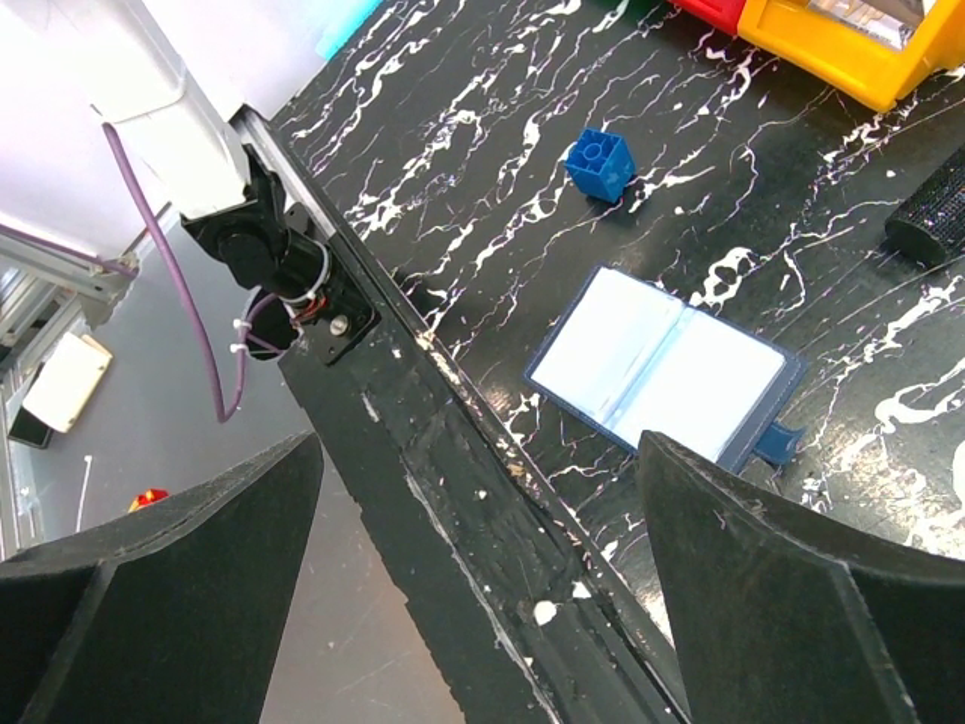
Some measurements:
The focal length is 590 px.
- To grab the small blue brick at (600, 166), should the operator jog the gripper to the right or left, as seen in the camera image?
- right
- If the camera rolled a full turn around its lens axis, which side of the image would the yellow bin at (876, 74) be on, right or left?
- right
